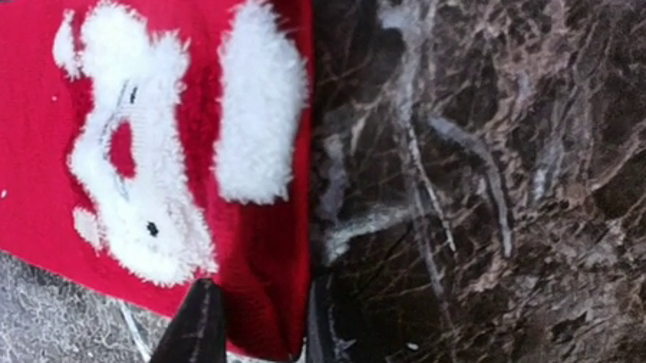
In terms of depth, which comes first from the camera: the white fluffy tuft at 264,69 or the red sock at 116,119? the white fluffy tuft
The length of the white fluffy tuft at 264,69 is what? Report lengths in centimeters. approximately 3.6 cm
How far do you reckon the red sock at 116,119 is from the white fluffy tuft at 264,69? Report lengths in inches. approximately 1.6 in
